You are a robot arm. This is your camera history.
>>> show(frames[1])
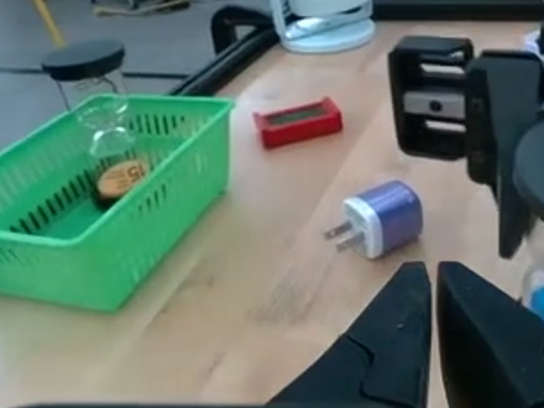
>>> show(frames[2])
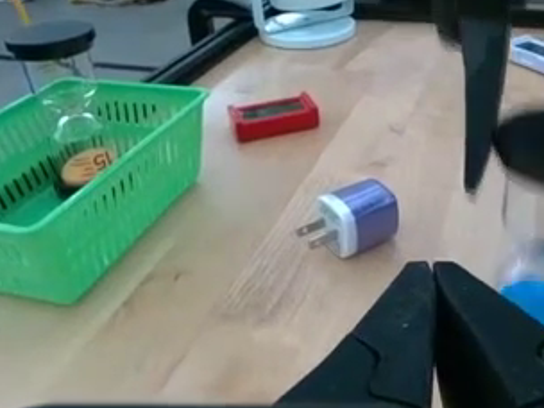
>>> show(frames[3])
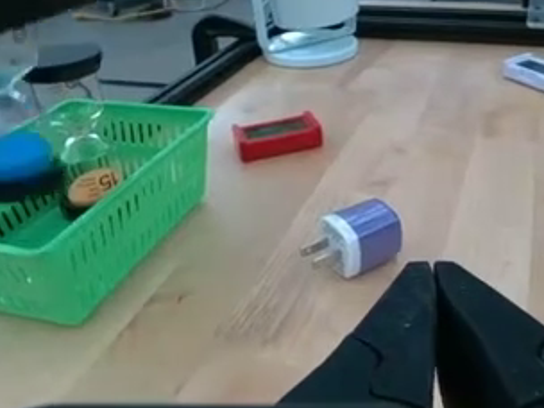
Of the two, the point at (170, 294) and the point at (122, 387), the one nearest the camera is the point at (122, 387).
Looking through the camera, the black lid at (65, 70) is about 33.7 centimetres away.
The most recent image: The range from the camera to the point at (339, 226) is 29.4 centimetres.
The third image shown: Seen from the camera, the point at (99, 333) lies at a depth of 29.8 centimetres.
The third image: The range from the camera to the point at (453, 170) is 38.2 centimetres.
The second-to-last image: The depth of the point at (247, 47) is 60.0 centimetres.
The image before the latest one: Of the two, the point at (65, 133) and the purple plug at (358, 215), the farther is the point at (65, 133).
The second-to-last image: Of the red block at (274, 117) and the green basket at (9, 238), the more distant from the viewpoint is the red block.
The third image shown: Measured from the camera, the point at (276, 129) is 43.8 centimetres away.
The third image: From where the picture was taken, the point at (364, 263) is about 29.7 centimetres away.
